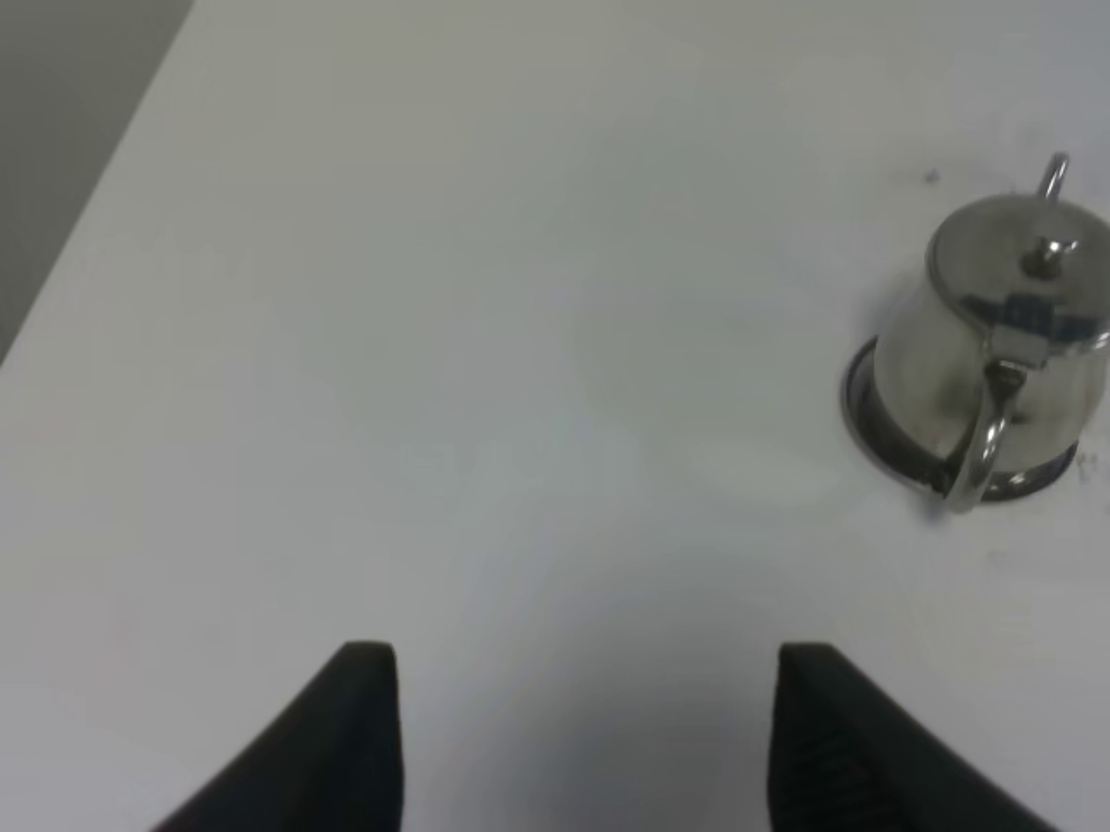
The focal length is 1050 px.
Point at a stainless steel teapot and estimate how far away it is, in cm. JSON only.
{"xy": [973, 397], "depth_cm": 37.4}
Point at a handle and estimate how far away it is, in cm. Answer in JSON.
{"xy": [1003, 380], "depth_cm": 36.2}
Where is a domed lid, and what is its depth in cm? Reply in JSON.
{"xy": [1018, 260], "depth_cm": 36.4}
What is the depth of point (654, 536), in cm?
39.7
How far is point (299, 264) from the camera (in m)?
0.49
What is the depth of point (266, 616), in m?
0.38
